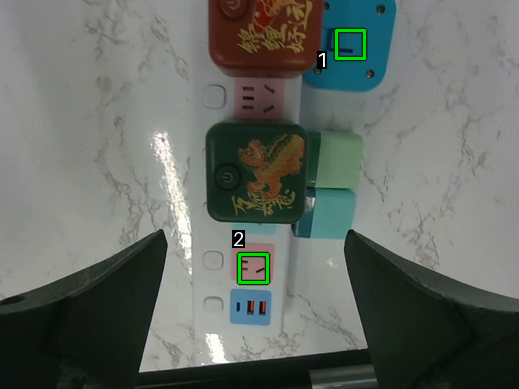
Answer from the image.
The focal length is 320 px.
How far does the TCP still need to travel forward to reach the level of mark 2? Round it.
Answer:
4 cm.
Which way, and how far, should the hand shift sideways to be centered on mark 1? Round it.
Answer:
It's 7 cm right.
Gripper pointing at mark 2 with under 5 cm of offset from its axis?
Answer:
no
